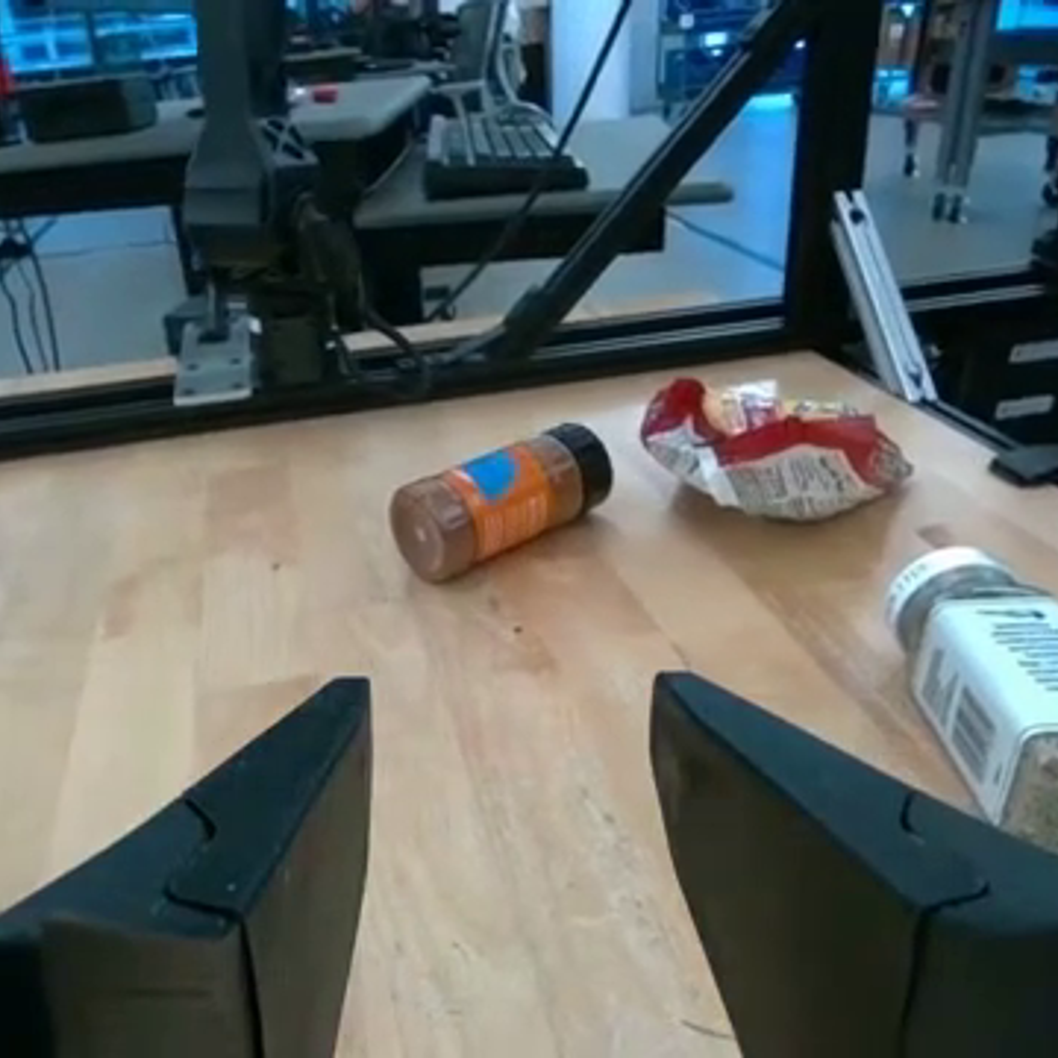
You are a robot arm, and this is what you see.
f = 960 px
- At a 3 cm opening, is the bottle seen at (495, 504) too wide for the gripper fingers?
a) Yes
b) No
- a) Yes
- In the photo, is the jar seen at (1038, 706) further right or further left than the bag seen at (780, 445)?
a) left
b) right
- b) right
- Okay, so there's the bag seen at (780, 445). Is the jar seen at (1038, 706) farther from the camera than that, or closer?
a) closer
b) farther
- a) closer
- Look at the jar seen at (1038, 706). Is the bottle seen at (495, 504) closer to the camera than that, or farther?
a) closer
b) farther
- b) farther
